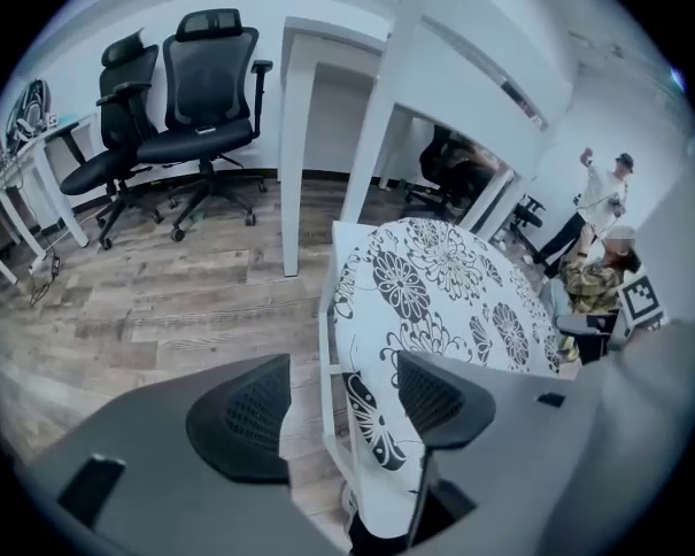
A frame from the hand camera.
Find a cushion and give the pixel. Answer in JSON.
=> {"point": [441, 283]}
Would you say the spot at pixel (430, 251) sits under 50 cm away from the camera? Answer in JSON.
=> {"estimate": true}
